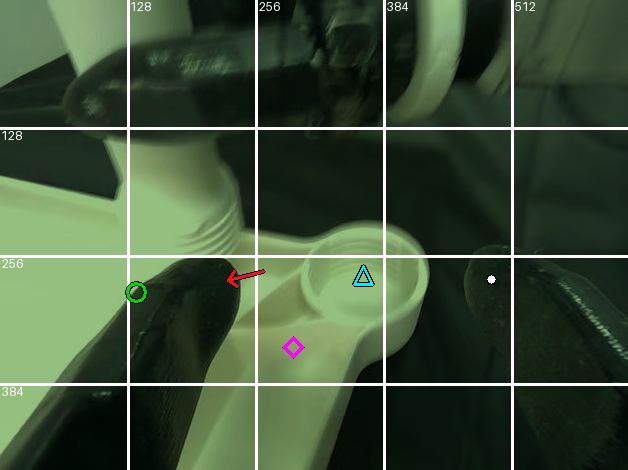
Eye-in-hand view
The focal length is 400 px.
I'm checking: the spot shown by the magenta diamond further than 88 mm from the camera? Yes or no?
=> yes
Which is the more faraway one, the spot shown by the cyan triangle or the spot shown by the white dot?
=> the spot shown by the cyan triangle
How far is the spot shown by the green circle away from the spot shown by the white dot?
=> 75 mm
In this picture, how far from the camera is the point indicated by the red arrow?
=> 94 mm
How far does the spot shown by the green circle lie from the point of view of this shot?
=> 75 mm
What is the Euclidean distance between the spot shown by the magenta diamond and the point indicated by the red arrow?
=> 89 mm
